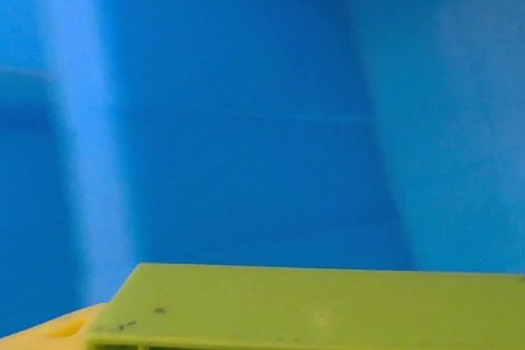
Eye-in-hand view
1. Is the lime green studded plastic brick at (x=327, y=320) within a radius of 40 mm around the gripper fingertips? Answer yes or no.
yes
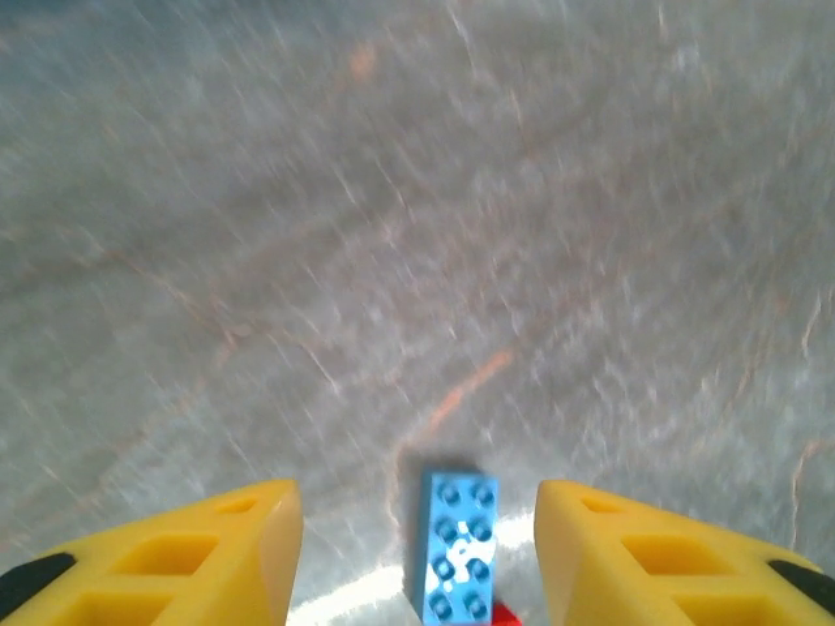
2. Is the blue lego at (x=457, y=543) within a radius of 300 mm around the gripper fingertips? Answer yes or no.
yes
